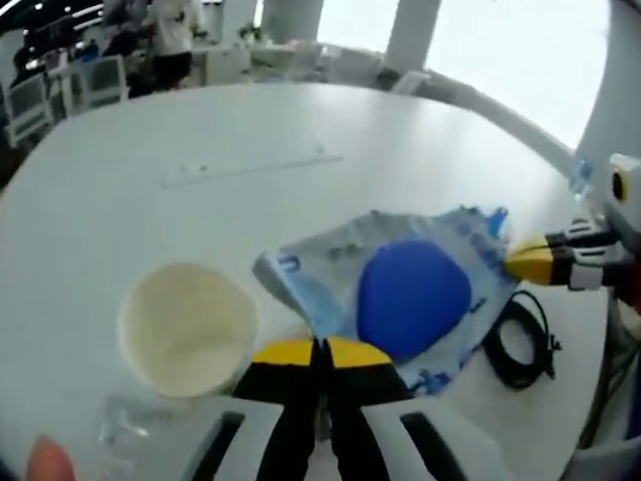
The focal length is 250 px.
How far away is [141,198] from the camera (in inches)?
10.35

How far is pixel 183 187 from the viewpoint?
0.29 m

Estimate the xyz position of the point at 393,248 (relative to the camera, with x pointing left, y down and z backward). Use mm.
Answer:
(-48, 6, -164)

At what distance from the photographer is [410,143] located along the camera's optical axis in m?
0.54

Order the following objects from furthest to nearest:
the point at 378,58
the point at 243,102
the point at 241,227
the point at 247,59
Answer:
the point at 247,59
the point at 378,58
the point at 243,102
the point at 241,227

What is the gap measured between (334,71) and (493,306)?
8.258 feet

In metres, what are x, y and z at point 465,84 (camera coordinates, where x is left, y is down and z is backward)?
(-1.403, -1.477, -1.808)

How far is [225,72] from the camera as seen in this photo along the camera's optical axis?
7.318 feet

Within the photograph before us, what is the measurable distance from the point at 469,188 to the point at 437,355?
1.308 feet

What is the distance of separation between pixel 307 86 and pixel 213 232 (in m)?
0.79

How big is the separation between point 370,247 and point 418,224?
0.06m

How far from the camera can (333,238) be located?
15.1 cm

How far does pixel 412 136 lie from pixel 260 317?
590 millimetres

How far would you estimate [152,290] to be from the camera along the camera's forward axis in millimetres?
112

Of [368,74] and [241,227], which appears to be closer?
[241,227]

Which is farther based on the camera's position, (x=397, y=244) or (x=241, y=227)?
(x=241, y=227)

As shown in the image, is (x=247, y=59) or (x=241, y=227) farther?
(x=247, y=59)

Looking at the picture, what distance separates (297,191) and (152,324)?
0.25m

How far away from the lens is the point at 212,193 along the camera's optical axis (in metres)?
0.29

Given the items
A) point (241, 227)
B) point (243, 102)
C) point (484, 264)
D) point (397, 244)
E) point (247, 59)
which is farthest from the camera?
point (247, 59)

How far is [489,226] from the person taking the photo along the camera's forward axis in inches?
11.47

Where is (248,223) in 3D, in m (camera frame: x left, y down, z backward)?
(0.077, -0.018, -0.265)

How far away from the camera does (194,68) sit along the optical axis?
2.04m
